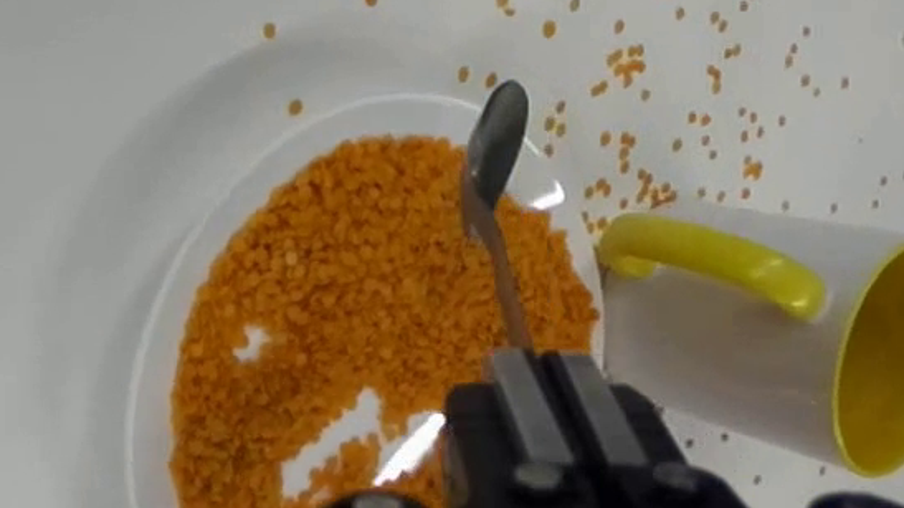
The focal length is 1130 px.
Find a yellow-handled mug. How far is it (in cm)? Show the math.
Position in the image: (787, 320)
Opposite edges: (750, 434), (797, 217)
Size in pixels = √((797 − 750)² + (434 − 217)²) = 222 px
Actual size ≈ 7.5 cm
Distance = focal length × actual size / size in pixels = 1130 × 7.5 / 222 = 38.2 cm
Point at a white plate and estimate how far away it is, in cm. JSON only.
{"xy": [390, 113], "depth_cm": 34.6}
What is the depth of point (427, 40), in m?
0.352
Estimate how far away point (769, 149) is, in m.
0.471
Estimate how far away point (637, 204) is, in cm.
42.7
